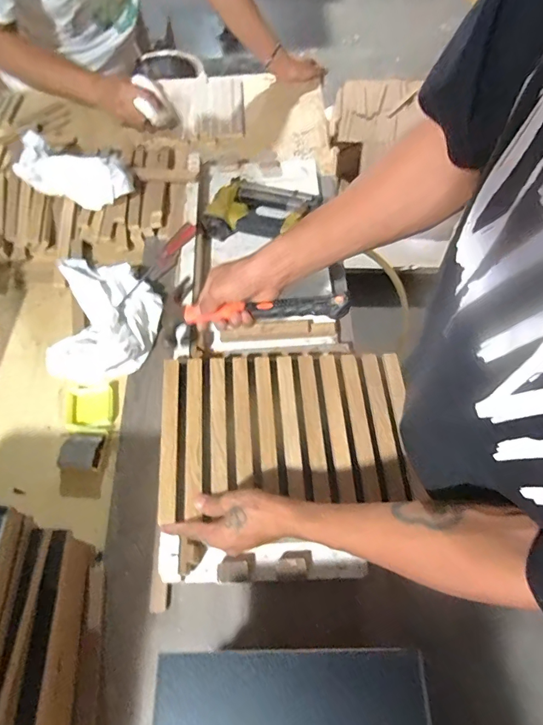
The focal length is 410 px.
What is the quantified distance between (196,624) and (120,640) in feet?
0.31

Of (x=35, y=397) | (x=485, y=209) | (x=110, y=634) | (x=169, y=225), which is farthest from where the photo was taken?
(x=169, y=225)

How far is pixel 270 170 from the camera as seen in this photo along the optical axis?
2.912 ft

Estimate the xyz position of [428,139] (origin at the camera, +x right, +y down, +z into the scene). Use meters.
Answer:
(0.148, -0.201, 0.425)

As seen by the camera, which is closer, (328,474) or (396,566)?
(396,566)

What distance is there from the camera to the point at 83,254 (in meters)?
0.81

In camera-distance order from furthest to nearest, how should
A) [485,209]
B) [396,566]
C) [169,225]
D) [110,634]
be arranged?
1. [169,225]
2. [110,634]
3. [396,566]
4. [485,209]

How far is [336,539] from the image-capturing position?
366 millimetres

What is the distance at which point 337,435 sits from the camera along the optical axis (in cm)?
54.0

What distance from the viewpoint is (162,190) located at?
860 mm

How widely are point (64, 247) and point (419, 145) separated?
0.64m

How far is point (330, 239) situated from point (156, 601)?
1.560 feet

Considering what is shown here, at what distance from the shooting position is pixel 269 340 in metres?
0.66

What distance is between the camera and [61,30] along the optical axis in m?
1.04

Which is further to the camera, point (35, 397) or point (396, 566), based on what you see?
point (35, 397)

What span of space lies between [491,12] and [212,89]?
0.90m

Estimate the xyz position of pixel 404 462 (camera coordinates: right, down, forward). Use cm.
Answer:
(17.2, 13.2, 50.8)

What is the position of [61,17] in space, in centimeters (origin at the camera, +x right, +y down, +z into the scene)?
(-43.4, -69.2, 100.4)

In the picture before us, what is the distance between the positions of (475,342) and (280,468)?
305 mm

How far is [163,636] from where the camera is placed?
1.428ft

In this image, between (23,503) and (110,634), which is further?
(23,503)

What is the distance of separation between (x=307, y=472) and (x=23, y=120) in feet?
3.49

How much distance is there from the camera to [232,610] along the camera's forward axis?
463 mm
